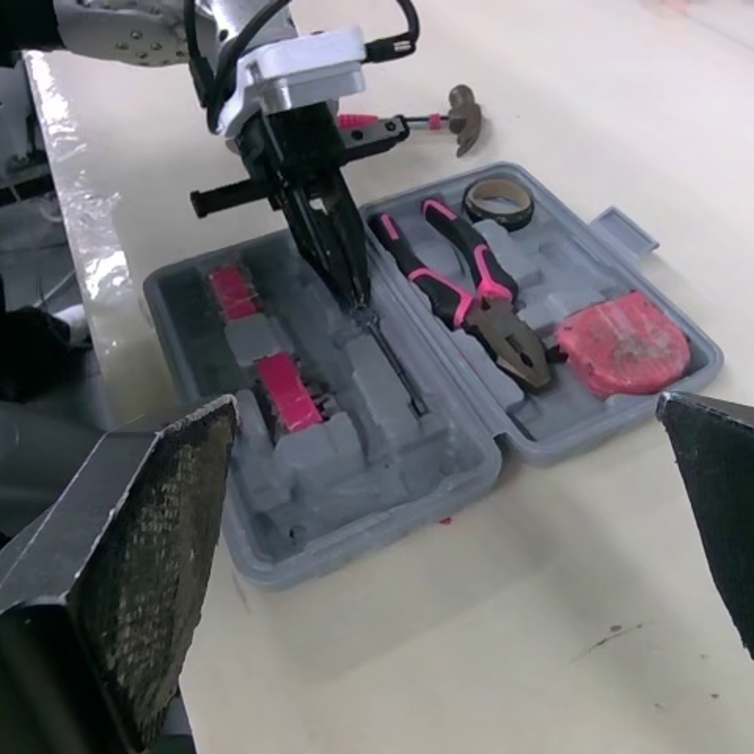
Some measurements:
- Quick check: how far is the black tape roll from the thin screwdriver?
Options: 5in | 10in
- 5in
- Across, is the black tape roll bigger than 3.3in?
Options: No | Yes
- No
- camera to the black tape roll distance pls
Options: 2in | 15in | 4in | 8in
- 15in
